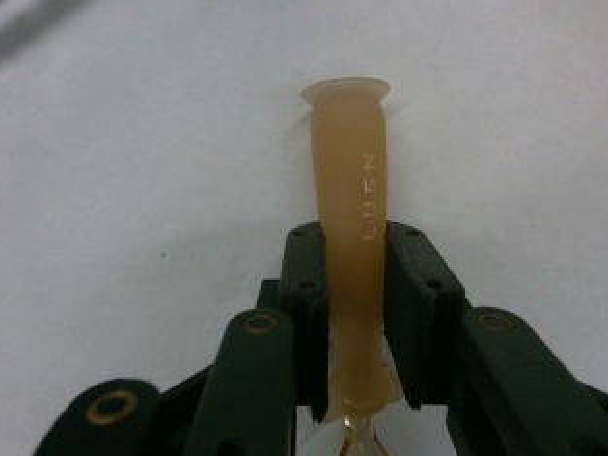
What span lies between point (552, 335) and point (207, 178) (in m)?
0.101

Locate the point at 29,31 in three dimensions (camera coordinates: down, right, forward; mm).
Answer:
(-51, -71, 110)

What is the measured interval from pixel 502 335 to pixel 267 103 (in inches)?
3.09

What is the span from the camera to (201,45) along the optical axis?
0.110m

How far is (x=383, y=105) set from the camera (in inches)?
4.33

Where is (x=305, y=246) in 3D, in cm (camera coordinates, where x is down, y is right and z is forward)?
(0.4, 0.0, 8.4)

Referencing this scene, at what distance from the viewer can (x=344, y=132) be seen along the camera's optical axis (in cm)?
8.5

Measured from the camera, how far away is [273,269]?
0.362 ft

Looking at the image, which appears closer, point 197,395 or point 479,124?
point 197,395

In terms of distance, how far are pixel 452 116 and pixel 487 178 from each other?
19mm

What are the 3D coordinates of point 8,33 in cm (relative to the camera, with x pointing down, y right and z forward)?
(-5.0, -7.6, 11.0)

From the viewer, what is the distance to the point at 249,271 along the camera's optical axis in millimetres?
110

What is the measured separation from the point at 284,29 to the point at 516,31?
0.203 ft

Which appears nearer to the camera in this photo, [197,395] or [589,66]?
[197,395]

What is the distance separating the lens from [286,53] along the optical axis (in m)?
0.110

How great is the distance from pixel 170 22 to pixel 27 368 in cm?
9.7

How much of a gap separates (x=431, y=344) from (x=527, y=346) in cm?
1.5

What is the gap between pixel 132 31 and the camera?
0.110m

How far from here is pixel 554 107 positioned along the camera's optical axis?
10.9 cm

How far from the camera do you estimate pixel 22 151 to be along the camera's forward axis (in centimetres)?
11.0
